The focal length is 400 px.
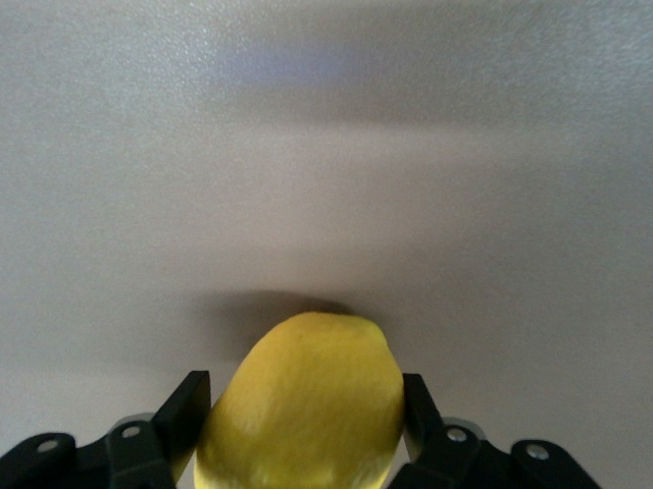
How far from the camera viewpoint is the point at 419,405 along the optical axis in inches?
5.03

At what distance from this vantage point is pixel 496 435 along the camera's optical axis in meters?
0.18

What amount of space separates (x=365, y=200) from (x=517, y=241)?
58mm

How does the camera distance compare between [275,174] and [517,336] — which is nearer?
[275,174]

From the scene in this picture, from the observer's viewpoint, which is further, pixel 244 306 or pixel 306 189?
pixel 244 306

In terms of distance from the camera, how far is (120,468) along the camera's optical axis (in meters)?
0.09

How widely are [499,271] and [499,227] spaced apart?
0.02 metres

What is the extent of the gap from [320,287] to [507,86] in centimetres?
9.3

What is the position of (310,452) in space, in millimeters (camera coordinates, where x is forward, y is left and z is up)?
(110, 5, -57)

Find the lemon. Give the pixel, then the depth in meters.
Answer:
(305, 408), 0.114 meters

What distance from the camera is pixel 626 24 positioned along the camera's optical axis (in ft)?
0.37

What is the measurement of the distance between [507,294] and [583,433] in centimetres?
8.9

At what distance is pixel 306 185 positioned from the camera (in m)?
0.14

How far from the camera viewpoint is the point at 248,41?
0.12 metres

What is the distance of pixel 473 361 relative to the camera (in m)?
0.17

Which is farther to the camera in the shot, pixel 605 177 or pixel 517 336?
pixel 517 336

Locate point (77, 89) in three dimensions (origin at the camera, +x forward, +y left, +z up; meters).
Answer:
(0.126, 0.081, 0.051)

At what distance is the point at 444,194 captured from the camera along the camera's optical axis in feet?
0.45
